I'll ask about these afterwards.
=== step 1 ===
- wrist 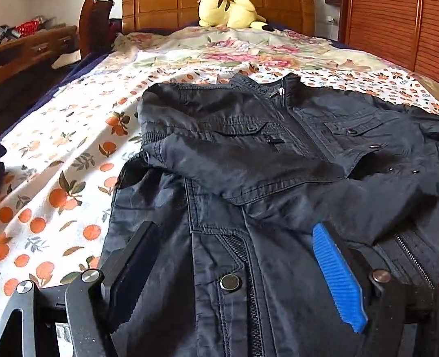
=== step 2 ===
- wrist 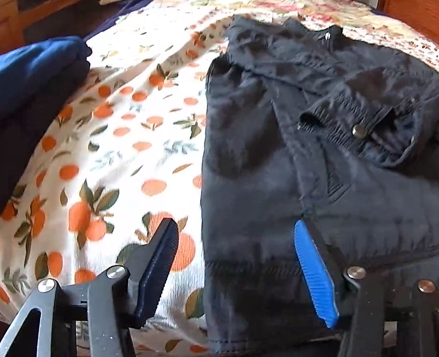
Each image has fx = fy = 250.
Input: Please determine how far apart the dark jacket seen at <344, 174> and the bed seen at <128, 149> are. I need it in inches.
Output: 7.6
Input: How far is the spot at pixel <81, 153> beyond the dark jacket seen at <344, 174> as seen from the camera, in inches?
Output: 1.8
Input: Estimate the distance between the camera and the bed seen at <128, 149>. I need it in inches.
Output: 9.0
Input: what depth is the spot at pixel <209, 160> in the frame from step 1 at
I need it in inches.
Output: 9.5
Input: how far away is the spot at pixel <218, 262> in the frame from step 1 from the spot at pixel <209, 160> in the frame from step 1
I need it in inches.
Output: 4.0
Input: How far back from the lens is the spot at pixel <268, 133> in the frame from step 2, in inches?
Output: 9.3
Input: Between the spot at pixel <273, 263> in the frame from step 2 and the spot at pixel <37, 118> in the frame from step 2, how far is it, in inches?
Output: 11.7
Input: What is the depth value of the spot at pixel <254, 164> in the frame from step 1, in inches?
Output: 9.3
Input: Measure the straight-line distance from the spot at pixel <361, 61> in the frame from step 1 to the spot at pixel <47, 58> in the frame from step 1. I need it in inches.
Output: 68.1
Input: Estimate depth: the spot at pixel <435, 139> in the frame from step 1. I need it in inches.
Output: 12.6
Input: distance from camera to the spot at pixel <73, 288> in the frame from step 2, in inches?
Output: 2.8
